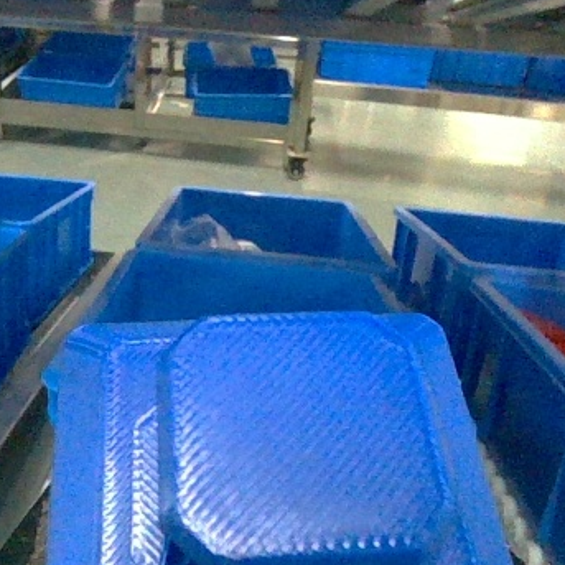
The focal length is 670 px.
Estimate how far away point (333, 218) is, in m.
1.279
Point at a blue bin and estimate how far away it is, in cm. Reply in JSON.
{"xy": [277, 546], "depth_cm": 5.7}
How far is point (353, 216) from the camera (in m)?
1.175
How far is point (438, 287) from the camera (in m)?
0.974
